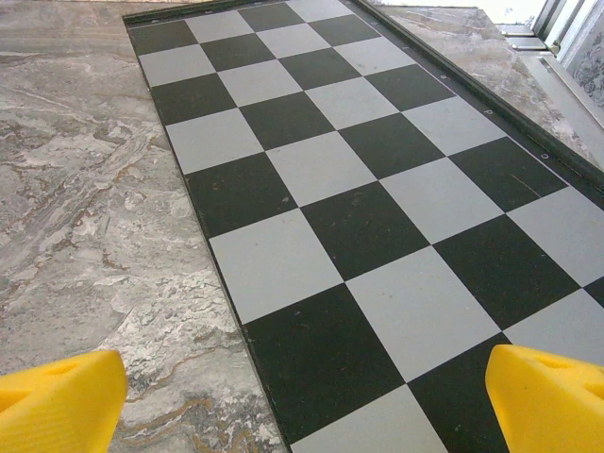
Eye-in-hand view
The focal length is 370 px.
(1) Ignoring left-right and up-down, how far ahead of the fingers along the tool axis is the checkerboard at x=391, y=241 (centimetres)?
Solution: 6.2cm.
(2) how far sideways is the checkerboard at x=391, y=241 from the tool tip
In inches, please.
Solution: 1.4in to the right.
